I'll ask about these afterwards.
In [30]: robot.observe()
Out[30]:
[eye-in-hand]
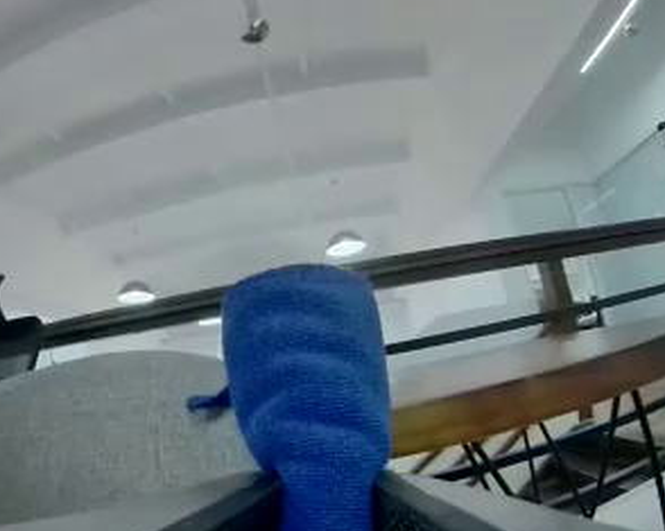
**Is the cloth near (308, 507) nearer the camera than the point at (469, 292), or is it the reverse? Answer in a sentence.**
Between the cloth near (308, 507) and the point at (469, 292), the one more in the foreground is the cloth near (308, 507).

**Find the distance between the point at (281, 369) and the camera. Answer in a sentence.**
The point at (281, 369) is at a depth of 0.10 meters.

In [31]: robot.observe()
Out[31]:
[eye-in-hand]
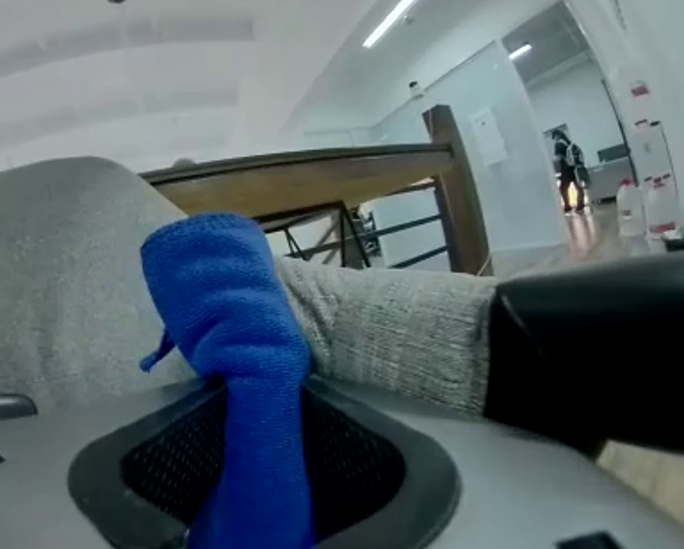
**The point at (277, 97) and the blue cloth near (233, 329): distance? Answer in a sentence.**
distance from the point at (277, 97) to the blue cloth near (233, 329) is roughly 3.57 meters

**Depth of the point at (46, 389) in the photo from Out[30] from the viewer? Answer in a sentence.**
The camera is separated from the point at (46, 389) in the photo from Out[30] by 0.14 meters.

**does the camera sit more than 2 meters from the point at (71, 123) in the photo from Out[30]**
yep

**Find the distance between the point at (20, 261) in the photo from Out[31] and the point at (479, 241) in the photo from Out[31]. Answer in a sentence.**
Taking depth into account, the point at (20, 261) in the photo from Out[31] and the point at (479, 241) in the photo from Out[31] are 1.91 meters apart.

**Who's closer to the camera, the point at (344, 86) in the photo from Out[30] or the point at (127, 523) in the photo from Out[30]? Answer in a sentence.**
From the camera's viewpoint, the closer of the point at (344, 86) in the photo from Out[30] and the point at (127, 523) in the photo from Out[30] is the point at (127, 523) in the photo from Out[30].

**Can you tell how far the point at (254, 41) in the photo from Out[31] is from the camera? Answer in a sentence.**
Relative to the camera, the point at (254, 41) in the photo from Out[31] sits at a depth of 2.82 meters.

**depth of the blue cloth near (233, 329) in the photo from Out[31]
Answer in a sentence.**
The blue cloth near (233, 329) in the photo from Out[31] sits 0.09 meters from the camera.

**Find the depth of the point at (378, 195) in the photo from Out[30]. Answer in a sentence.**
In camera coordinates, the point at (378, 195) in the photo from Out[30] has a depth of 5.47 meters.

